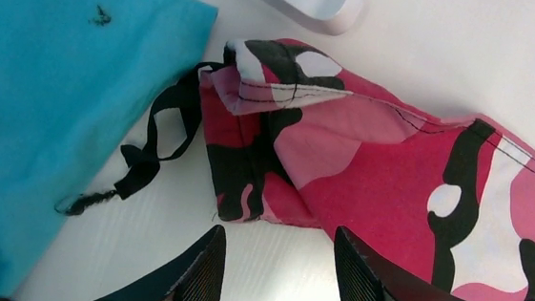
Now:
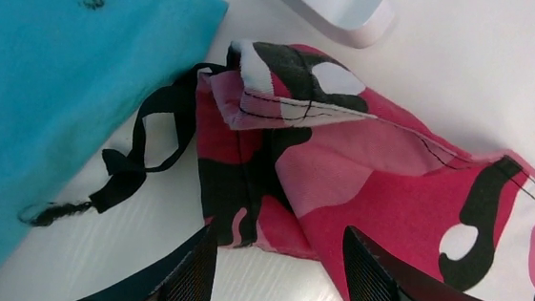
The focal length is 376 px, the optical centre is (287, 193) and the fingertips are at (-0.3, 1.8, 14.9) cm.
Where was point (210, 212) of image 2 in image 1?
[221, 190]
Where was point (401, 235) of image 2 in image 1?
[391, 198]
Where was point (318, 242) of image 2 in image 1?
[318, 209]
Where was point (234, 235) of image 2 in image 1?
[243, 209]
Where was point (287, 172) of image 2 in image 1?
[285, 150]
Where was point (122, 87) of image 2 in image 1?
[133, 90]
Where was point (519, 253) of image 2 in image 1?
[501, 206]
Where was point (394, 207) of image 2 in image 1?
[382, 174]
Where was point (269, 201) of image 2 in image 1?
[271, 176]
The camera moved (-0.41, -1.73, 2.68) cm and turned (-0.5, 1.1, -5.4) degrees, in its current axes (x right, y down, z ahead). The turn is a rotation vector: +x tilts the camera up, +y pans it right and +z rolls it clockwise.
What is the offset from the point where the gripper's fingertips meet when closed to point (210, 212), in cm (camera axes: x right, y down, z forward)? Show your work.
In image 1: (221, 190)
Lens distortion: small
With the camera's turn undone = (221, 190) rotated by (0.5, -1.1, 5.4) degrees = (214, 180)
Shift in y = 180 - 212 = -32 px
Pixels from centre = 180 - 193 = -13 px
Depth = (focal length * move down - pixels from centre * move ahead) / shift = (376 * (-1.73) - (-13) * 2.68) / (-32) = (-650.48 - (-34.84)) / (-32) = -615.64 / (-32) = 19.2 cm
Right of the camera = (x - centre x) * depth / focal length = (210 - 287) * 19.2 / 376 = -3.9 cm
Down from the camera = (y - centre y) * depth / focal length = (212 - 193) * 19.2 / 376 = 1.0 cm
From the fingertips = (right, down, depth) - fingertips = (-3.9, 1.0, 19.2) - (-0.3, 1.8, 14.9) = (-3.6, -0.8, 4.3) cm
If I closed now, would that point be between the fingertips? no
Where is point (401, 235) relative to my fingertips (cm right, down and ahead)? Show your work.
In image 1: (391, 198)
Lens distortion: small
With the camera's turn undone = (391, 198) rotated by (0.5, -1.1, 5.4) degrees = (382, 204)
Shift in y = 204 - 235 = -31 px
Pixels from centre = 204 - 193 = 11 px
Depth = (focal length * move down - pixels from centre * move ahead) / shift = (376 * (-1.73) - 11 * 2.68) / (-31) = (-650.48 - 29.48) / (-31) = -679.96 / (-31) = 21.9 cm
Right of the camera = (x - centre x) * depth / focal length = (401 - 287) * 21.9 / 376 = 6.6 cm
Down from the camera = (y - centre y) * depth / focal length = (235 - 193) * 21.9 / 376 = 2.4 cm
From the fingertips = (right, down, depth) - fingertips = (6.6, 2.4, 21.9) - (-0.3, 1.8, 14.9) = (6.9, 0.6, 7.0) cm
If I closed now, would that point be between the fingertips? no
